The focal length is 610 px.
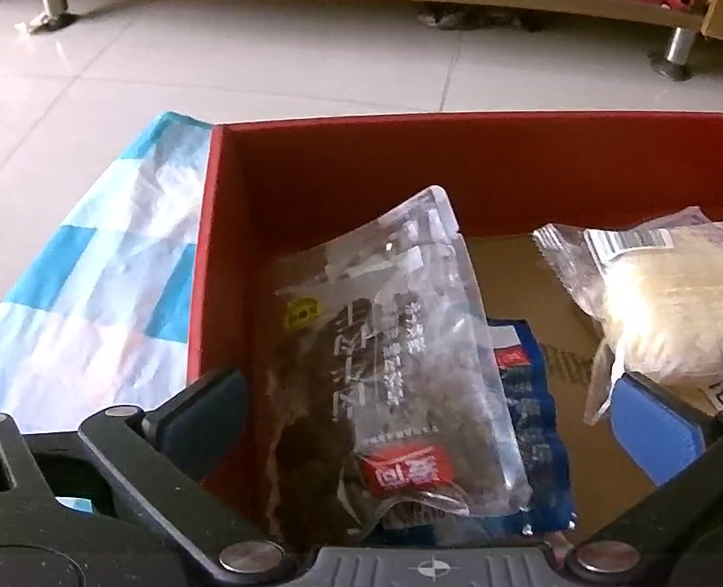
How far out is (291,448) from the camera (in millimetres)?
189

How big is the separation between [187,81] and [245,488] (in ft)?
2.598

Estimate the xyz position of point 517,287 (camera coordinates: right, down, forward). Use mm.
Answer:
(71, -2, 271)

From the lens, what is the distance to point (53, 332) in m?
0.260

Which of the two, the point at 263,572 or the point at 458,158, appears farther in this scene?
the point at 458,158

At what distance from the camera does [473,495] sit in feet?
0.522

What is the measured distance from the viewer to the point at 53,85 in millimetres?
859

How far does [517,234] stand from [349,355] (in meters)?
0.128

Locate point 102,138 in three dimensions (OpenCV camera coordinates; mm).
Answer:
(-366, -205, 771)

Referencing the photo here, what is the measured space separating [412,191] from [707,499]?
21.6 cm

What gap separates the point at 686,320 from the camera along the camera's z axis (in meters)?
0.191

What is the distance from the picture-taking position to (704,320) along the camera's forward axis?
0.620 ft

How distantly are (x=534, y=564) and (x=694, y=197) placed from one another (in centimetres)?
29.2

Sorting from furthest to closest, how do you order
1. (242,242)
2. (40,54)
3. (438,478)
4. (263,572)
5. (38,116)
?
(40,54) > (38,116) > (242,242) > (438,478) > (263,572)

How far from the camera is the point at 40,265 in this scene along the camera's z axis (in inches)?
11.21

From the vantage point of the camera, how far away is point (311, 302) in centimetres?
23.2

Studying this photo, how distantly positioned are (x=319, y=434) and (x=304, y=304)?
6.3cm

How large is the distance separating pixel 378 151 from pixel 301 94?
609 millimetres

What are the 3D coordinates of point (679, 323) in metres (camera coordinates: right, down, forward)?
(0.110, 0.012, 0.191)

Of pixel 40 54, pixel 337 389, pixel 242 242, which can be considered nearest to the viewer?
pixel 337 389

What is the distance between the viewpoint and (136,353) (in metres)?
0.253

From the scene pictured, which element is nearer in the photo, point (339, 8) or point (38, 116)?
point (38, 116)

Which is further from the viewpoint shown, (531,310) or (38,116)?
(38,116)
